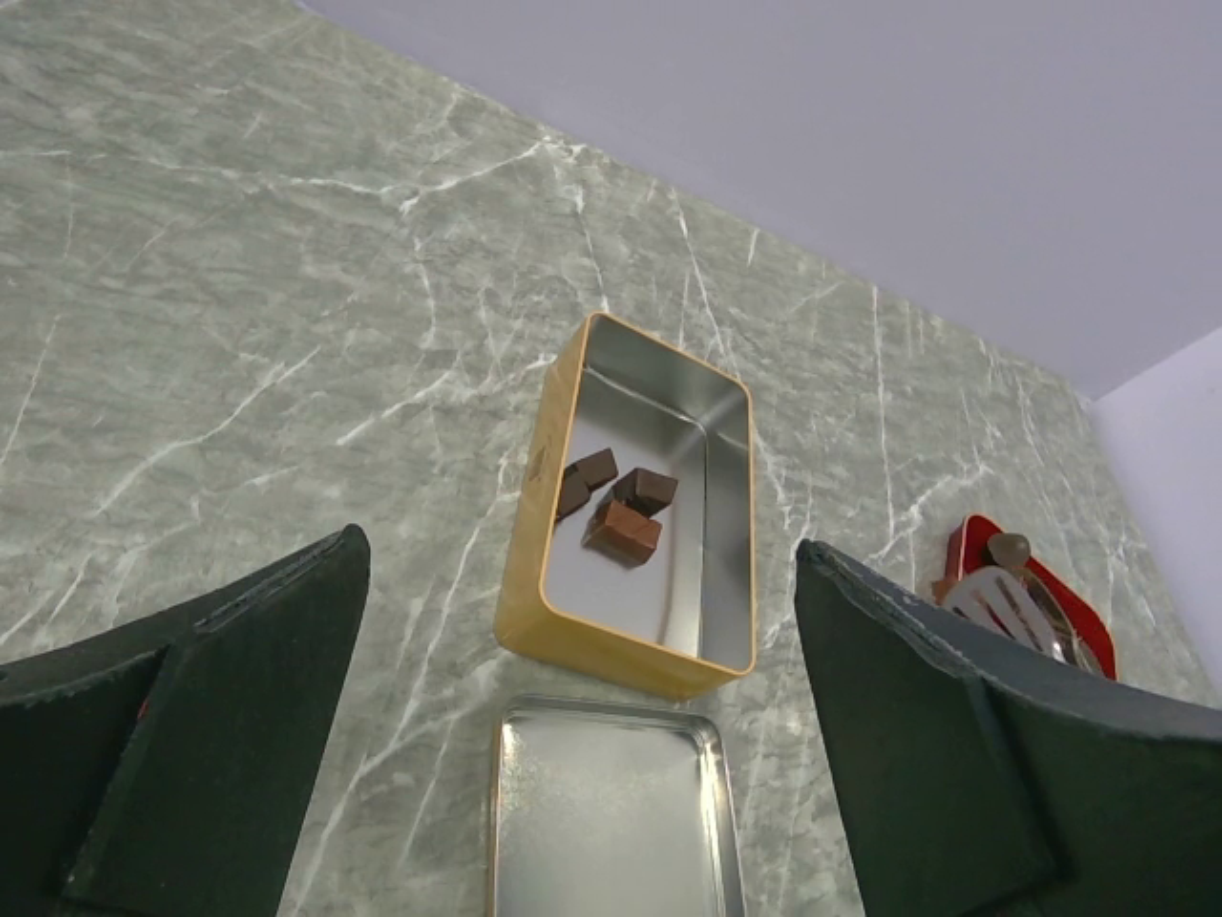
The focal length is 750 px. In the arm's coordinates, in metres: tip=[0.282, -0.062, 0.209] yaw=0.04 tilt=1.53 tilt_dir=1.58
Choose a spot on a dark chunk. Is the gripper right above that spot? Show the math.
Dark chunk: pixel (642, 488)
Where the gripper would land: (337, 772)
Offset right in the picture ≈ 0.119 m
Offset up in the picture ≈ 0.155 m
Picture right, in the arm's axes = (cos(yaw), sin(yaw)) = (cos(0.04), sin(0.04)) = (0.999, 0.040)
Picture up, in the arm's axes = (-sin(yaw), cos(yaw)) = (-0.040, 0.999)
Move = offset right × picture right + offset up × picture up = 0.119 × (0.999, 0.040) + 0.155 × (-0.040, 0.999) = (0.113, 0.160) m
New position = tip + move = (0.282, -0.062) + (0.113, 0.160) = (0.395, 0.098) m
Distance to move = √(0.113² + 0.160²) = 0.196 m
Lined up (within 0.02 m)? 0.196 ≥ 0.02, so no
